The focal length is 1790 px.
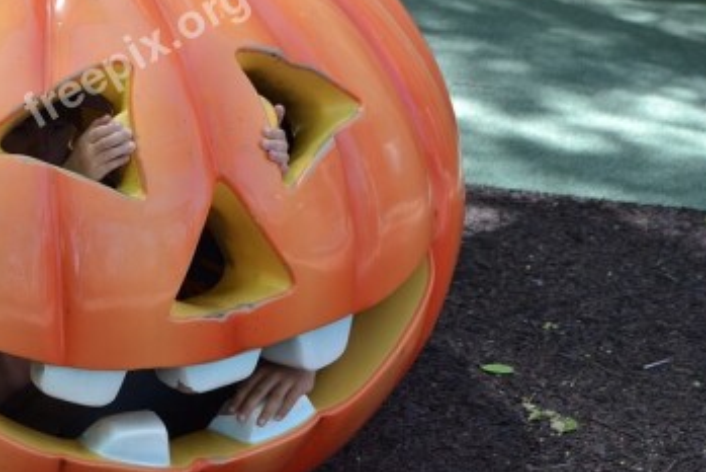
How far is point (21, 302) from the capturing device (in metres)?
2.83

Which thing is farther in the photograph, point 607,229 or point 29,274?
point 607,229

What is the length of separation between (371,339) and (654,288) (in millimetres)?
1315

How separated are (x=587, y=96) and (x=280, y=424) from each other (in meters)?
3.03

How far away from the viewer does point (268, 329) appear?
3.05m

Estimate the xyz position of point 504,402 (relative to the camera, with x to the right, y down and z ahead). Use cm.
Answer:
(33, 36, 397)

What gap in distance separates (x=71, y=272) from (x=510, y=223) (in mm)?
2234

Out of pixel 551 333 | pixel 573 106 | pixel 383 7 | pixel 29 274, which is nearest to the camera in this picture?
pixel 29 274

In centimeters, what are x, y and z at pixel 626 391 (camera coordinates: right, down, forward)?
(60, 34, 405)

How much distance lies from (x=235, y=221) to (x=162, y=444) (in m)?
0.41

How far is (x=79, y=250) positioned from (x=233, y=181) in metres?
0.29

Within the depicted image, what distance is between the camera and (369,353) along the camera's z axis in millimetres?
3452

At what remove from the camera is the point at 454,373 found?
4.07 meters

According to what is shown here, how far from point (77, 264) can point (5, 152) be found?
0.31 metres

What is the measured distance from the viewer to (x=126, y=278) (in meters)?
2.88

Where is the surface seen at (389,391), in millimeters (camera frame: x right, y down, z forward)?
(71, 310, 3628)

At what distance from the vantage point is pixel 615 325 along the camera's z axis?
4.36 meters

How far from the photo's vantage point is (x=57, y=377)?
2.94 m

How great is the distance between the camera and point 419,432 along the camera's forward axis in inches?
150

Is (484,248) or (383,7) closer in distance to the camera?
(383,7)

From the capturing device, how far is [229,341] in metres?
3.01

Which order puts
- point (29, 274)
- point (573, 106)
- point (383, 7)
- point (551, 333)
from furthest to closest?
point (573, 106), point (551, 333), point (383, 7), point (29, 274)

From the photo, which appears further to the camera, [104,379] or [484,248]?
[484,248]
